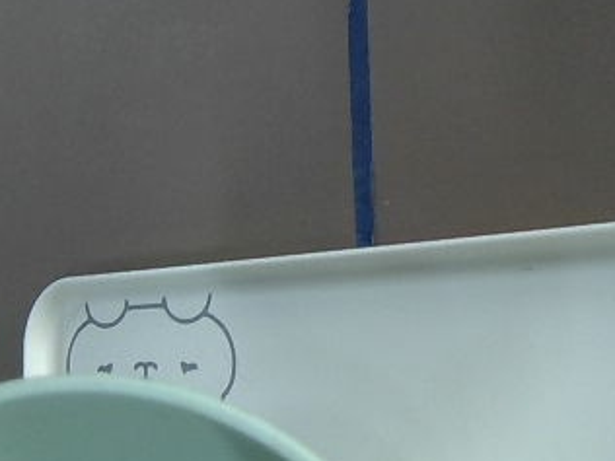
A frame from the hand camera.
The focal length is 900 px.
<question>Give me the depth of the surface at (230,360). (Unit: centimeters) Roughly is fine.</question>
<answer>Depth: 39 cm.</answer>
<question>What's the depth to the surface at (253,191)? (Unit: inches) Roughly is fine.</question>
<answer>About 16 in from the camera.</answer>
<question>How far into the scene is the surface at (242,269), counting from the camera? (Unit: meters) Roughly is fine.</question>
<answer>The depth is 0.39 m.</answer>
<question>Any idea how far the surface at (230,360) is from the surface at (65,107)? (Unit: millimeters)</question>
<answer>I'd say 174 mm.</answer>
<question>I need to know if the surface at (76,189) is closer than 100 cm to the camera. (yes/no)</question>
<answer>Yes</answer>
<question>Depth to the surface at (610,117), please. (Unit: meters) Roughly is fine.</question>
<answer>It's 0.30 m away.</answer>
